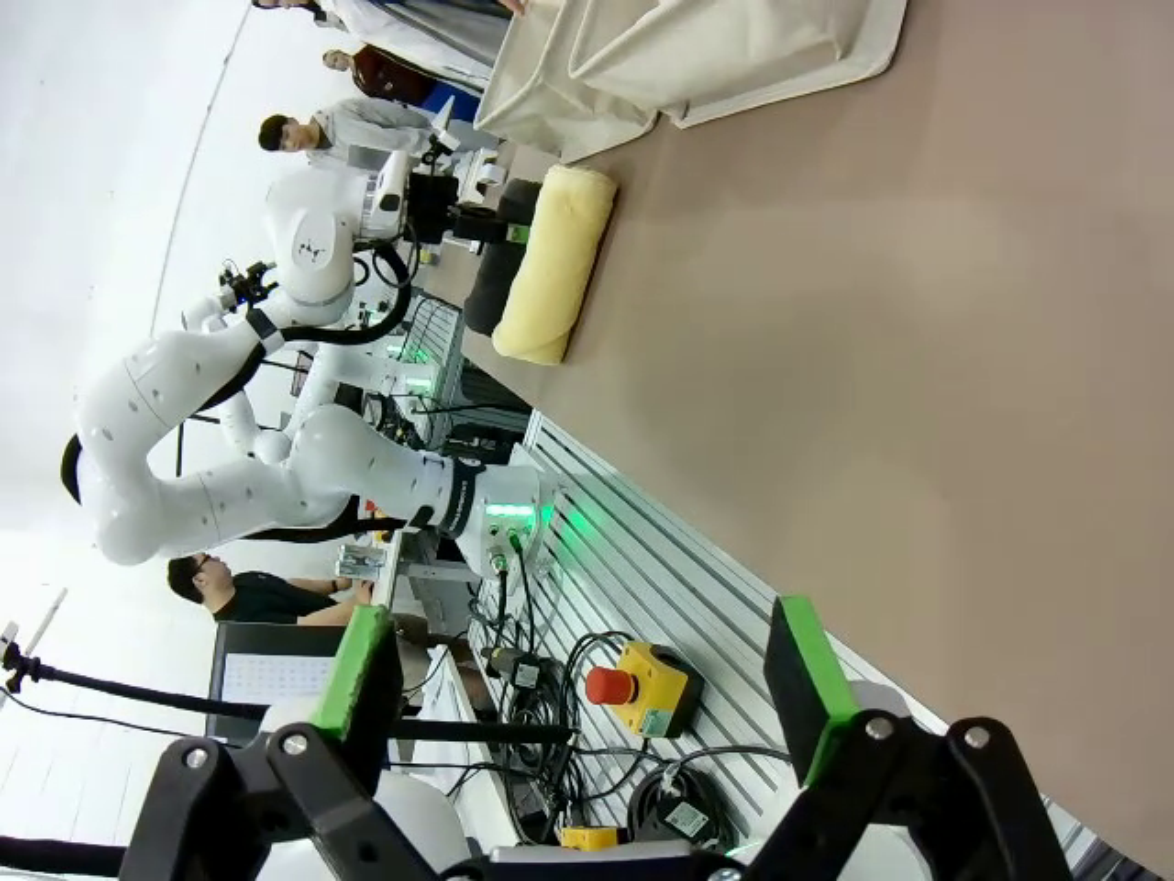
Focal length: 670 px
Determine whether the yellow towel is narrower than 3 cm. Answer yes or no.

no

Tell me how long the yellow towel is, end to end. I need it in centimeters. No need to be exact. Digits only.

21

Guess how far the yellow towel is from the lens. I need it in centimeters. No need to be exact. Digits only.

64

